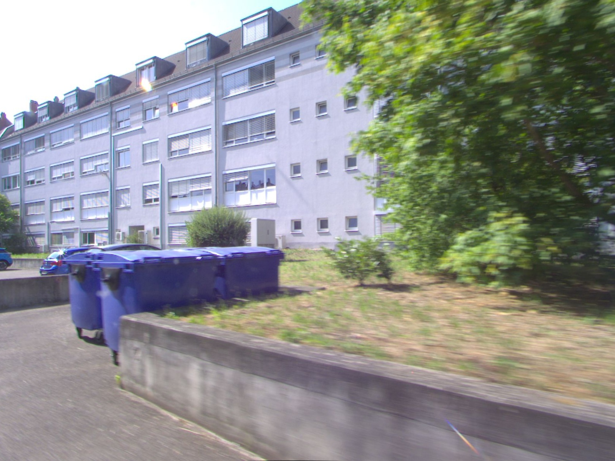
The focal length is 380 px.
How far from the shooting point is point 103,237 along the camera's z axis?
101 ft

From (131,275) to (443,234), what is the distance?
4445 millimetres

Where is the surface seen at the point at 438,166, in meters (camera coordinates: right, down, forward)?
(2.14, -1.01, 6.30)

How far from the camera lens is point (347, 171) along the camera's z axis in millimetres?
19876

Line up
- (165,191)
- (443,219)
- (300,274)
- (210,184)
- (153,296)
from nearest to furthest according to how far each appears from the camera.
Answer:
(153,296) < (443,219) < (300,274) < (210,184) < (165,191)

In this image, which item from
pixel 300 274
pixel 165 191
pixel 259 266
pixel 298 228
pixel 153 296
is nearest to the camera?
pixel 153 296

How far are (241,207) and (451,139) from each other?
19.4 metres

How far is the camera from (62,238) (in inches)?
1446

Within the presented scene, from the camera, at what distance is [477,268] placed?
3994mm

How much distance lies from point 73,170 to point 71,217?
412cm

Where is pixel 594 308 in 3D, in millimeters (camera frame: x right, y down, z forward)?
(2955, 772, 4007)

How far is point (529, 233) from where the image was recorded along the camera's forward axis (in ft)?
12.0

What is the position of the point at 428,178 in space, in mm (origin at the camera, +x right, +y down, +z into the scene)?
(2018, -828, 6420)

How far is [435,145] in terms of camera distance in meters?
4.29

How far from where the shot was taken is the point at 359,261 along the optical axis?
6111 mm

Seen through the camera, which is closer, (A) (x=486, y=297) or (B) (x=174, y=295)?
(B) (x=174, y=295)

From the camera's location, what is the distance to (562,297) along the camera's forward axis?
464 cm

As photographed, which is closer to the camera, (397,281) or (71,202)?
(397,281)

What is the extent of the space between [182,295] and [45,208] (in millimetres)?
39810

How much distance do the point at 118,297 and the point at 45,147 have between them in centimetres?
4254

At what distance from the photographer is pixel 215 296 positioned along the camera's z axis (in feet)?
15.8

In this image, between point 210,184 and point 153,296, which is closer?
point 153,296

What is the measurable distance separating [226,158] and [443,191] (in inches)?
782
